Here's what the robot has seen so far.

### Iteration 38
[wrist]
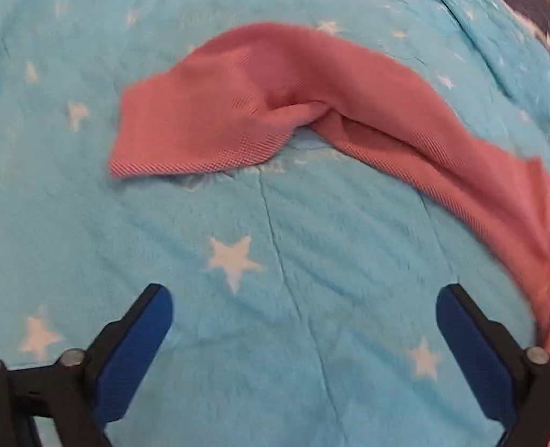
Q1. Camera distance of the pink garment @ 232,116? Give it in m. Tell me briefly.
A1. The depth of the pink garment @ 232,116 is 0.177m.


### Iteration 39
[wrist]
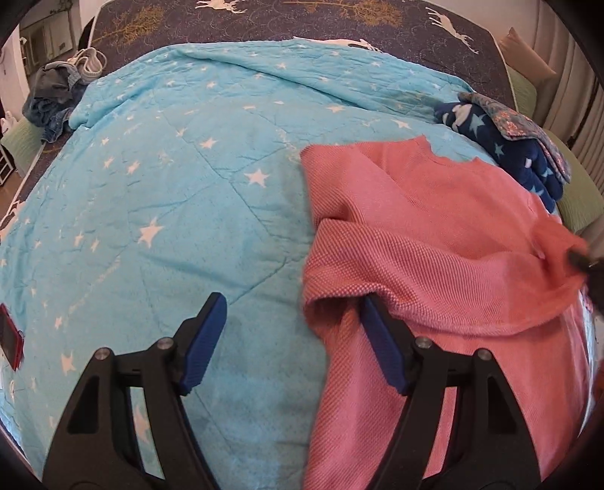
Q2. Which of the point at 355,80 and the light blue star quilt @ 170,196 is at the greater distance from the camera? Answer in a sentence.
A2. Of the pair the point at 355,80 and the light blue star quilt @ 170,196, the one farther out is the point at 355,80.

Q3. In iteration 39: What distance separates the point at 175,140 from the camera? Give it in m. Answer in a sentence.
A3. As far as I can tell, the point at 175,140 is 0.225m from the camera.


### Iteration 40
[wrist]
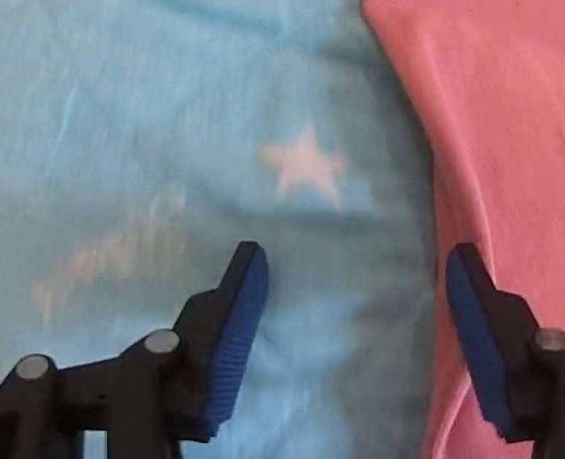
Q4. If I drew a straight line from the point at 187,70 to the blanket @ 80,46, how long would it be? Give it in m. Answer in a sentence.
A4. The Euclidean distance from the point at 187,70 to the blanket @ 80,46 measures 0.043m.


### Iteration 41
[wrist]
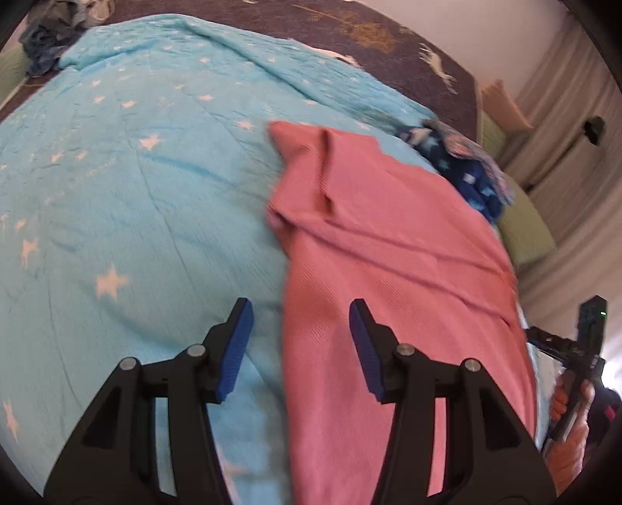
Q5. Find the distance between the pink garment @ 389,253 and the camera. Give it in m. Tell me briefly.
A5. The depth of the pink garment @ 389,253 is 0.162m.

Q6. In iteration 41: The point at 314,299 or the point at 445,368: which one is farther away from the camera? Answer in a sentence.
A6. Given the point at 314,299 and the point at 445,368, the farther one from the lens is the point at 314,299.


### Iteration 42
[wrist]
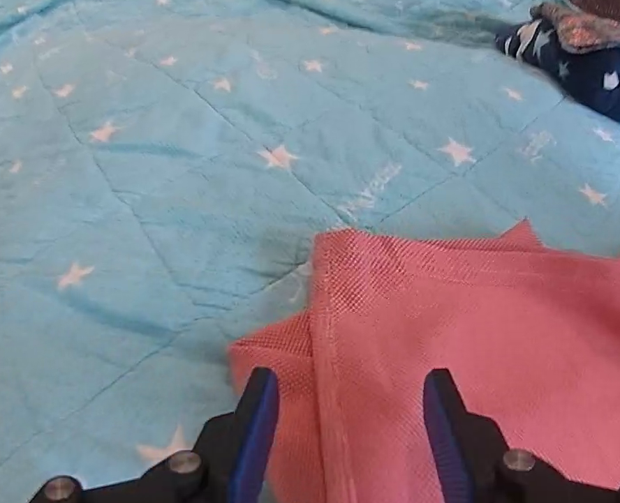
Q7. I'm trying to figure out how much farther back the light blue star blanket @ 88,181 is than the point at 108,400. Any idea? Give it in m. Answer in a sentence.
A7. Relative to the camera, the light blue star blanket @ 88,181 is deeper than the point at 108,400 by 0.085m.

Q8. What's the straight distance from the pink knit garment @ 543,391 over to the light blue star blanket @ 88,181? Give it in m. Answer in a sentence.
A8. A straight line from the pink knit garment @ 543,391 to the light blue star blanket @ 88,181 would be 0.259m long.

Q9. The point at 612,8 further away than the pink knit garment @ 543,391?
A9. Yes

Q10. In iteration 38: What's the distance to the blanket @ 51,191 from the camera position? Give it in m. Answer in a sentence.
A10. Seen from the camera, the blanket @ 51,191 lies at a depth of 0.166m.

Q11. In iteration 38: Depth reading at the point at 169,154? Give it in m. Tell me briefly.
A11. The depth of the point at 169,154 is 0.175m.


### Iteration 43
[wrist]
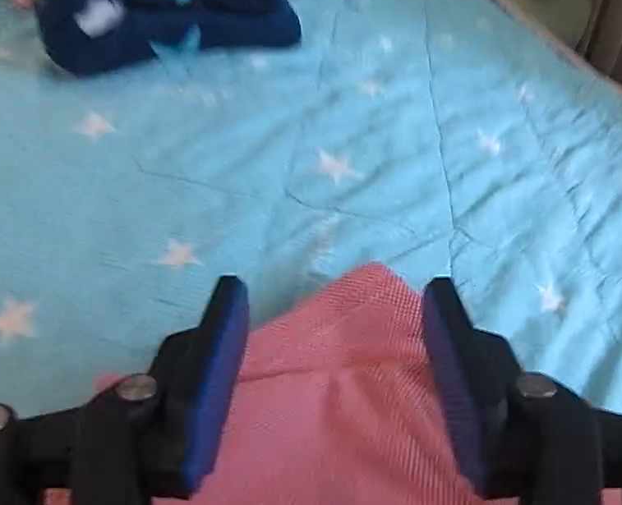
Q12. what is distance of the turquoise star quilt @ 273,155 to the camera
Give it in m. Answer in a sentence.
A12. From where the picture was taken, the turquoise star quilt @ 273,155 is about 0.273m away.

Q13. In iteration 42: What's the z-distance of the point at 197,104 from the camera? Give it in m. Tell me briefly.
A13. The camera is separated from the point at 197,104 by 0.283m.

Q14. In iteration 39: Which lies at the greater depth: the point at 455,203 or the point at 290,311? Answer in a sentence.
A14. For the point at 455,203 versus the point at 290,311, the deeper object is the point at 455,203.

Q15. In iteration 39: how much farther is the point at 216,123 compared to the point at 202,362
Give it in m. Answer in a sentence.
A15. Along the optical axis, the point at 216,123 is offset behind the point at 202,362 by 0.163m.

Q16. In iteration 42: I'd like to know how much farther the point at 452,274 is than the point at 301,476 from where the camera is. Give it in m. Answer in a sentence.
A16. The depth gap between the point at 301,476 and the farther point at 452,274 is 0.055m.

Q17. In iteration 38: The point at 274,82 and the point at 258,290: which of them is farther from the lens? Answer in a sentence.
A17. Measured from the camera, the farther of the point at 274,82 and the point at 258,290 is the point at 274,82.

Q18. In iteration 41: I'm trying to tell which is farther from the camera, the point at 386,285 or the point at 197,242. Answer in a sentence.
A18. Of the two, the point at 386,285 and the point at 197,242, the farther is the point at 386,285.

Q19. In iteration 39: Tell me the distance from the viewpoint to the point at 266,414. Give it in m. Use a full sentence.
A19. The distance between the camera and the point at 266,414 comes out to 0.083m.

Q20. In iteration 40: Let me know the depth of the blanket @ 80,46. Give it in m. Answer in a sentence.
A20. The estimated depth of the blanket @ 80,46 from the camera is 0.139m.

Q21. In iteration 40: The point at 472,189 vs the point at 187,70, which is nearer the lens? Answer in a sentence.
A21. Measured from the camera, the closer of the point at 472,189 and the point at 187,70 is the point at 472,189.

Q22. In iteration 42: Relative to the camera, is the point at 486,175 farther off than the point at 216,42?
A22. No

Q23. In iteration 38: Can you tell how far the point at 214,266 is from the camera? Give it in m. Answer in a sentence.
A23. From where the picture was taken, the point at 214,266 is about 0.161m away.

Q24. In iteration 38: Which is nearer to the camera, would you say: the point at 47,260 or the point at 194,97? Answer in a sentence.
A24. Of the point at 47,260 and the point at 194,97, the lower depth value goes to the point at 47,260.

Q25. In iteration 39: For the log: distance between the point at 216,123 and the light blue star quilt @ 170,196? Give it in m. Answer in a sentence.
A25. The point at 216,123 and the light blue star quilt @ 170,196 are 0.128m apart.

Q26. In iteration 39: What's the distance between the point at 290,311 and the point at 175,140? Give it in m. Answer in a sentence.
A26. The vector from the point at 290,311 to the point at 175,140 has a length of 0.233m.

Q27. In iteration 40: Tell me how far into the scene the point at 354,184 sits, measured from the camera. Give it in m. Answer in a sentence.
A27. The distance between the lens and the point at 354,184 is 0.132m.

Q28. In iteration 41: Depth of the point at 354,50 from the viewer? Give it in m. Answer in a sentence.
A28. Looking through the camera, the point at 354,50 is about 0.611m away.

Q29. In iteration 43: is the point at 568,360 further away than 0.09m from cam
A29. Yes

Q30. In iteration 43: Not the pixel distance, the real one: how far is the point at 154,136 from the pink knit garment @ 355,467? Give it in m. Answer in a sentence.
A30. The distance separating the point at 154,136 and the pink knit garment @ 355,467 is roughly 0.217m.

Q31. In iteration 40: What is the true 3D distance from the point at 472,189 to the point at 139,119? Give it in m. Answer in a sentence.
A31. As the crow flies, the point at 472,189 to the point at 139,119 is 0.101m.

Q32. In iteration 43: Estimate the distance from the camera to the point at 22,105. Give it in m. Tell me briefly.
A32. The camera is separated from the point at 22,105 by 0.296m.

